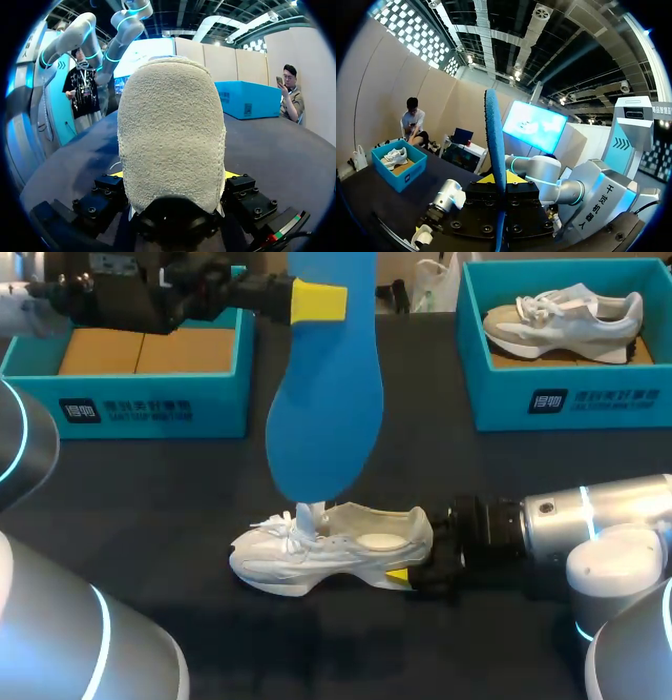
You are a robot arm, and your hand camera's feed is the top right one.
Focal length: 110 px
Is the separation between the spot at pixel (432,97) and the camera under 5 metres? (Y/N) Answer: Y.
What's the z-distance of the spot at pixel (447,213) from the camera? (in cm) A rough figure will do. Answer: About 37 centimetres.
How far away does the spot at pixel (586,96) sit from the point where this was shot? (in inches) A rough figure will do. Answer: About 187 inches.
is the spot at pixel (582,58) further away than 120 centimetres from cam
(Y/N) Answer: Y.
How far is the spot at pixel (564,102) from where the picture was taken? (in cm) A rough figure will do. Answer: About 645 centimetres.
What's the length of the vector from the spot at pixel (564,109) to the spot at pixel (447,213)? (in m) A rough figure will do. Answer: About 8.33 metres.
